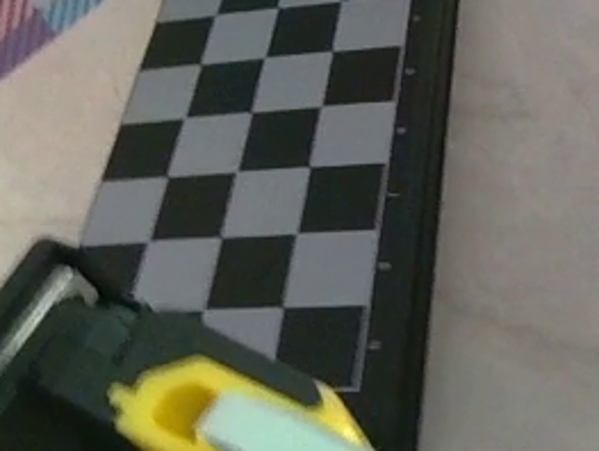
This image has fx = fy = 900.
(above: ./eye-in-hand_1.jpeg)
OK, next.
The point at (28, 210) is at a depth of 57cm.
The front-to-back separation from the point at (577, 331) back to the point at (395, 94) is 6cm.
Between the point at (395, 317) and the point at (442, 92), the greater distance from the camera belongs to the point at (442, 92).
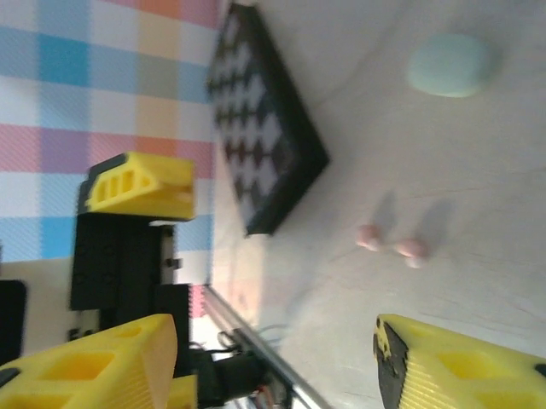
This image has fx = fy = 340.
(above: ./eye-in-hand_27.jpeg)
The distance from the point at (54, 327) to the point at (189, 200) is 11cm.
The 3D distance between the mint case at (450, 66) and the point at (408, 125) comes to 7cm.
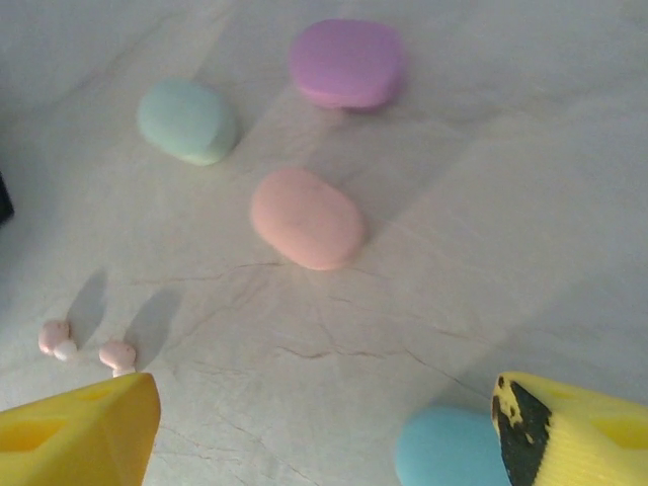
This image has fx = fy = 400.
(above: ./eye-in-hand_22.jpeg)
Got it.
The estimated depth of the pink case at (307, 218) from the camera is 19cm.
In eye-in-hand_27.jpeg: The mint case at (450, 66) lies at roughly 23cm from the camera.
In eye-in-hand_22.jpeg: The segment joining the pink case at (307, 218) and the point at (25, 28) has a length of 30cm.
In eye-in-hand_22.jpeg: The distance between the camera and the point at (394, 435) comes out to 19cm.
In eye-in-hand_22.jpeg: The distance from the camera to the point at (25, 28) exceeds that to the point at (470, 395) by 13cm.
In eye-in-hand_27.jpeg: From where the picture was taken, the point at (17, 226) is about 64cm away.
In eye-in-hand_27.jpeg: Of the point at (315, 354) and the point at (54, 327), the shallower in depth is the point at (54, 327).
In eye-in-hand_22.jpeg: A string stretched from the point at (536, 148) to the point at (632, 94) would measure 5cm.
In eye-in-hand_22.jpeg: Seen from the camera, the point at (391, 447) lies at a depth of 19cm.
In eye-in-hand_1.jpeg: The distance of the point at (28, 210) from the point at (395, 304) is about 27cm.
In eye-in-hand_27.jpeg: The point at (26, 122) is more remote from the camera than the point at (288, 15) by 16cm.
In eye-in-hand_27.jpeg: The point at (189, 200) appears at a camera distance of 16cm.
